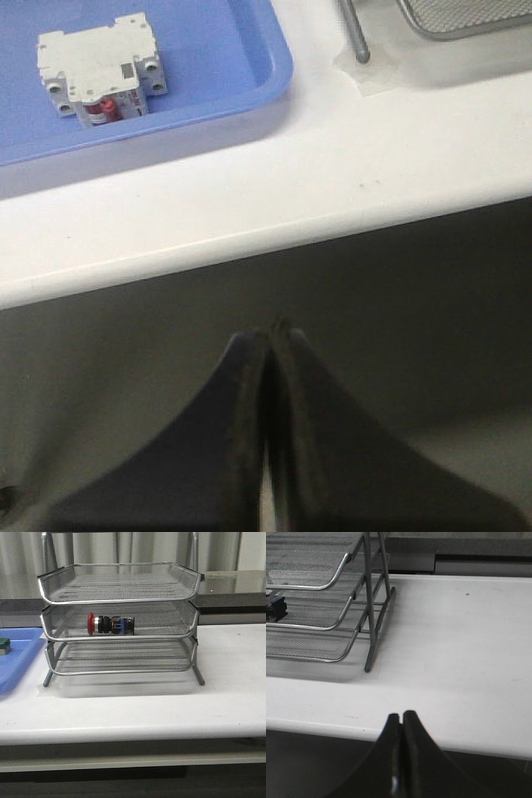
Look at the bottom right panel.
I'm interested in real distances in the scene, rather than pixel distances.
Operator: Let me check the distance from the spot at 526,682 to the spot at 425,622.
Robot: ~9.0 inches
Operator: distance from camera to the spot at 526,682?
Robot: ~17.3 inches
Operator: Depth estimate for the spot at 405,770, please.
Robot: ~3.7 inches
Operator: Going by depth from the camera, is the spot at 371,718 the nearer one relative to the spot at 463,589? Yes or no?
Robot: yes
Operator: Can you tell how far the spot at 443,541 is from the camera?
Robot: ~25.2 inches
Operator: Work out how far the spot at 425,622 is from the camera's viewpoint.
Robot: ~22.4 inches
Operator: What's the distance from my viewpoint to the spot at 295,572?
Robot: ~15.8 inches
